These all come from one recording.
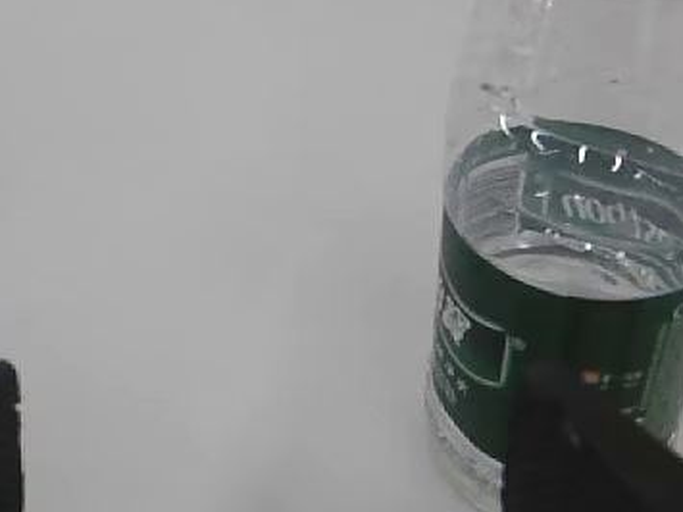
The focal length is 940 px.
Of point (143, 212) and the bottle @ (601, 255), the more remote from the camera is point (143, 212).
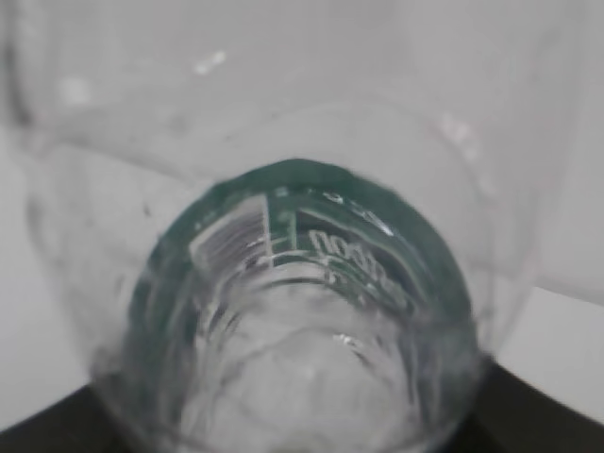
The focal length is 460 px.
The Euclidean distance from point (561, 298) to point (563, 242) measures 5.8 centimeters.
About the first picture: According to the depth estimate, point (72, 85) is 39.8 centimeters from the camera.
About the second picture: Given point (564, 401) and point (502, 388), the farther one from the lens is point (564, 401).
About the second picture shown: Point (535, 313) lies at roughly 42.5 centimeters from the camera.
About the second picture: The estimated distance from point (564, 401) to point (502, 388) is 34.3 centimeters.
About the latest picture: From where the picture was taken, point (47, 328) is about 37.8 centimeters away.
